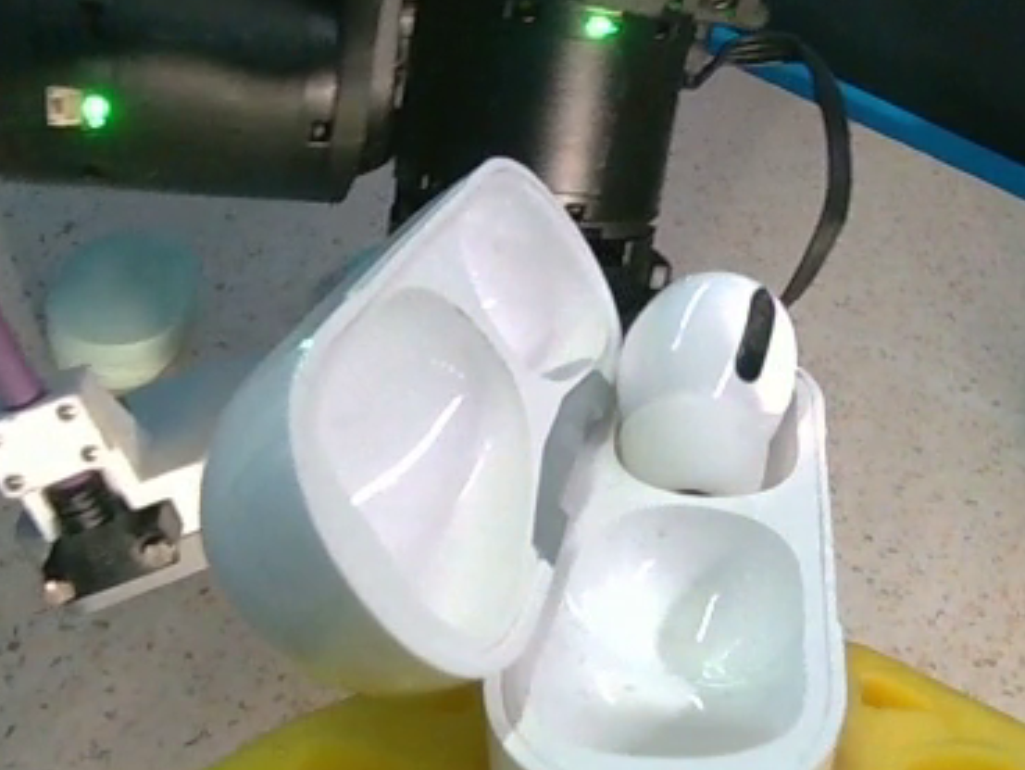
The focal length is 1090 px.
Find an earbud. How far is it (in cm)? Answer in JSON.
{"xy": [706, 371], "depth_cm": 8.6}
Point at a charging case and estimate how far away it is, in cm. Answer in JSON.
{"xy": [429, 518], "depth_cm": 6.7}
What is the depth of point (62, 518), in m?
0.204
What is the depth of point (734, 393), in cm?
8.7
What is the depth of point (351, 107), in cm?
18.4
